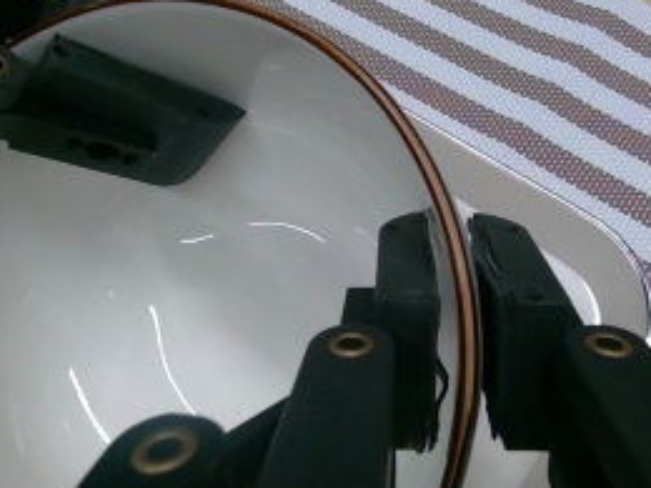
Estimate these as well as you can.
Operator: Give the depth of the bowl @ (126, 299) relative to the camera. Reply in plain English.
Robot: Somewhere near 14.8 cm.
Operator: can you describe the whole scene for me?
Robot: a close-up view shows a glossy white bowl with a brown rim, with the dark jaws of a gripper on either side of the rim. another dark gripper-like part shows at the upper left, over the inside of the bowl. behind it there's a pale surface with a rounded edge and a striped brown and white woven-looking material.
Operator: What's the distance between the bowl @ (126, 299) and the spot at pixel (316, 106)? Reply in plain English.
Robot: Around 7.9 cm.
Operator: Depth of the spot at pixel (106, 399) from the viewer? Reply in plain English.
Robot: Roughly 14.9 cm.
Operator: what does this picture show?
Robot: a black robotic gripper is pinching the rim of a shiny white bowl with a brown edge.
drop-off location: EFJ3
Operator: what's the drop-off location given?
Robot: the drop-off location is EFJ3.
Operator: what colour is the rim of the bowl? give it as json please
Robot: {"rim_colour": "brown"}
